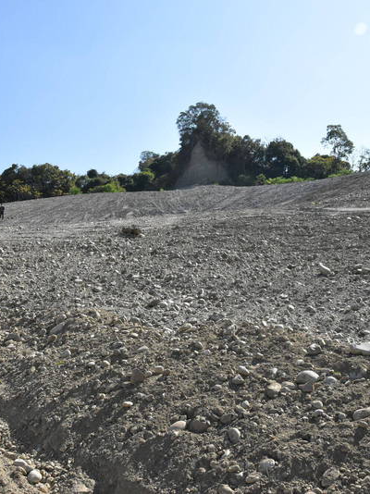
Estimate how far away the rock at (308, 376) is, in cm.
424.4
